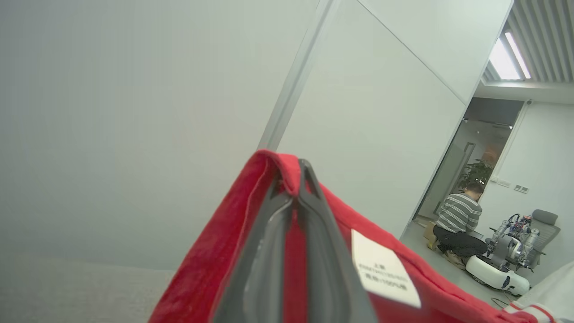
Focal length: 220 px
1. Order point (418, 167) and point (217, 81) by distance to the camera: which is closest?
Point (217, 81) is nearer the lens.
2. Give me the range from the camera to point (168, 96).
That's 49.5 centimeters.
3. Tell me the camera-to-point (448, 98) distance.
Its depth is about 90.8 centimeters.
